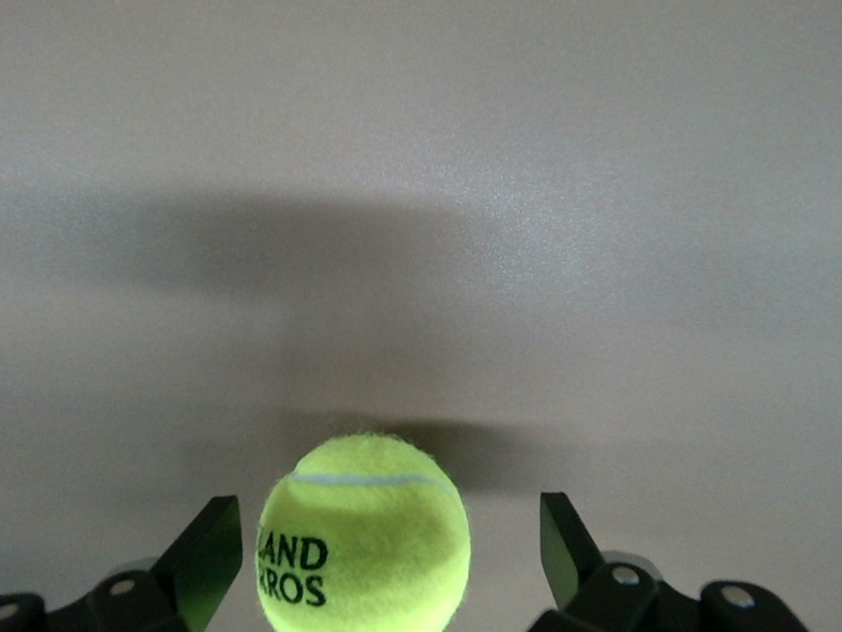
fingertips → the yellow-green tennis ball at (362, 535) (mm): 32
